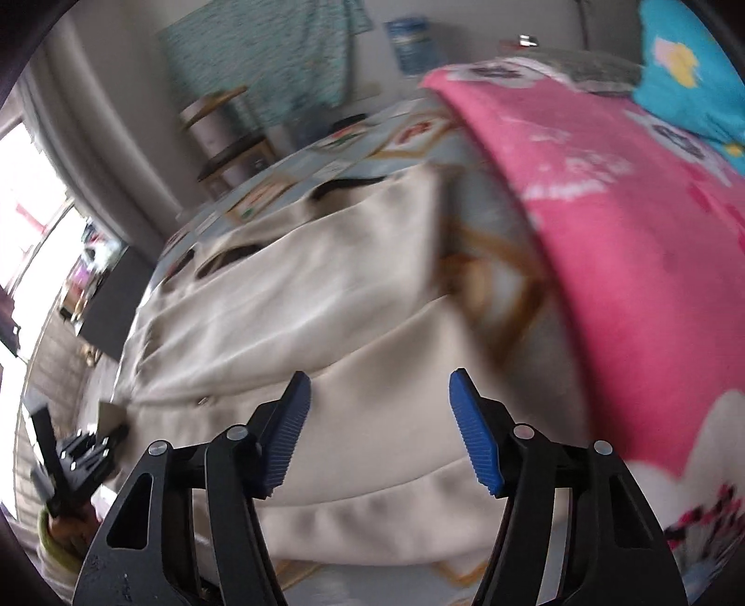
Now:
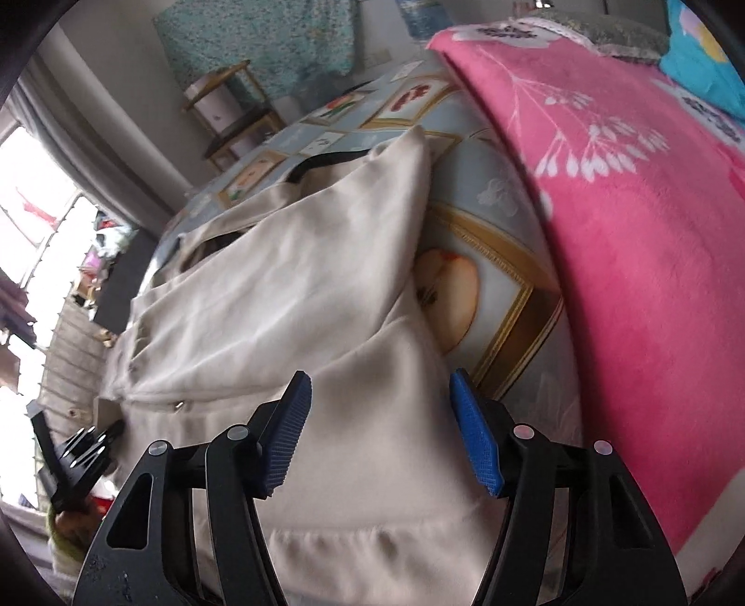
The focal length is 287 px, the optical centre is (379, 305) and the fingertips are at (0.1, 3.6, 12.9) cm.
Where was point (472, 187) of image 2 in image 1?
[477, 207]
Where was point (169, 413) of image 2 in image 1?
[190, 409]
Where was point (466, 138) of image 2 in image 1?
[468, 168]
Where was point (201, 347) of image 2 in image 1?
[229, 344]
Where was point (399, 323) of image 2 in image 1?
[431, 311]
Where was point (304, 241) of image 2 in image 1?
[335, 249]
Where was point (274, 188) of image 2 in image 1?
[298, 204]
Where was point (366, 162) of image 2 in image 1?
[387, 185]
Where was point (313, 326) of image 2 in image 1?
[351, 318]
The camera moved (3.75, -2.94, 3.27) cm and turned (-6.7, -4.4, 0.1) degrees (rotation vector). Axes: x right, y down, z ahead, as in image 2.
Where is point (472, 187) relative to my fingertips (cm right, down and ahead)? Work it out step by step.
Same point in image 1: (477, 207)
Lens distortion: noticeable, but triangulation still works here
With the camera's turn undone = (477, 207) rotated by (6.7, 4.4, -0.1) degrees = (508, 164)
Parallax in x = 508 - 472 = 36 px
Pixels from centre = 508 - 379 = 129 px
Depth = (focal length × move right - pixels from centre × move ahead) / parallax = (287 × 3.75 - 129 × 3.27) / 36 = (1076.25 - 421.83) / 36 = 654.42 / 36 = 18.2 cm
Right of the camera ≈ 6.6 cm
Down from the camera ≈ -8.4 cm
From the fingertips = (right, down, depth) - fingertips = (6.6, -8.4, 18.2) - (0.1, 3.6, 12.9) = (6.5, -12.0, 5.3) cm
Between the fingers? no
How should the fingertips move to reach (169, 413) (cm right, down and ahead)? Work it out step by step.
Same point in image 1: (190, 409)
Lens distortion: too large to triangulate
Estimated depth ≈ 19.5 cm
Right of the camera ≈ -19.2 cm
Down from the camera ≈ 9.8 cm
From the fingertips = (right, down, depth) - fingertips = (-19.2, 9.8, 19.5) - (0.1, 3.6, 12.9) = (-19.3, 6.2, 6.6) cm
Between the fingers? no
